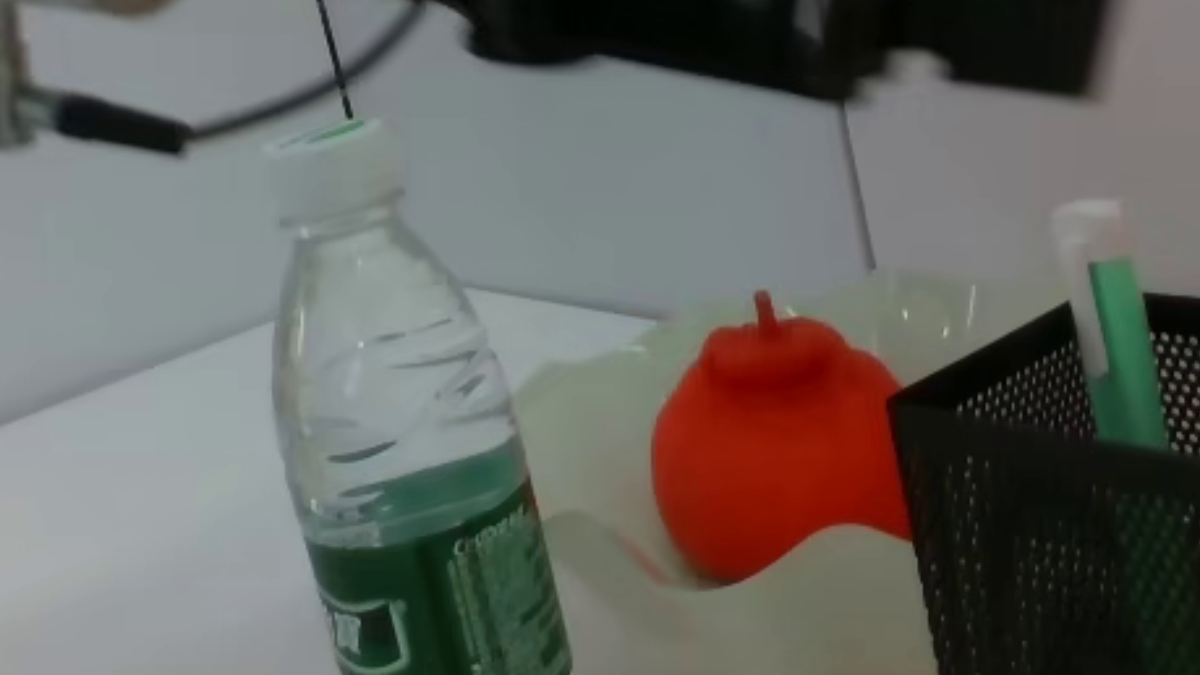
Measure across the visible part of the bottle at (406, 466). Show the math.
Actual size ≈ 5.7 cm
Edge pixels: (291, 494), (517, 440)
Size in the image = √((517 − 291)² + (494 − 440)²) = 232 px
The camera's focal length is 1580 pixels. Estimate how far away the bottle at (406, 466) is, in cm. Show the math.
Distance = focal length × actual size / size in the image = 1580 × 5.7 / 232 = 38.8 cm
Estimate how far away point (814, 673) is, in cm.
41.0
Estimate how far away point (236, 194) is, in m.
0.93
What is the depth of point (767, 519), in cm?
46.2
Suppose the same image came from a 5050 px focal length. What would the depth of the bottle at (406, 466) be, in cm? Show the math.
Distance = focal length × actual size / size in the image = 5050 × 5.7 / 232 = 124.1 cm
